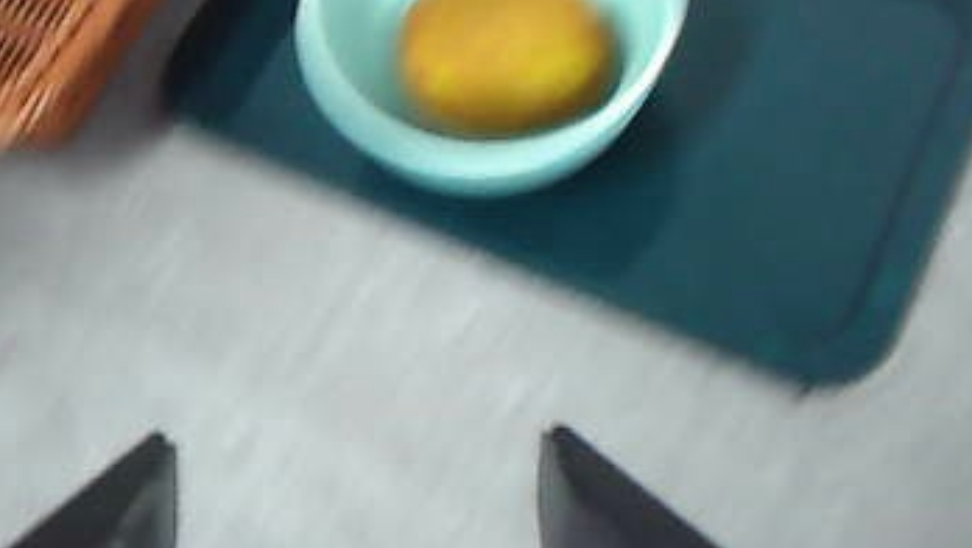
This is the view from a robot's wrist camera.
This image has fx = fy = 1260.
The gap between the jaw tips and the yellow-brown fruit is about 29 centimeters.
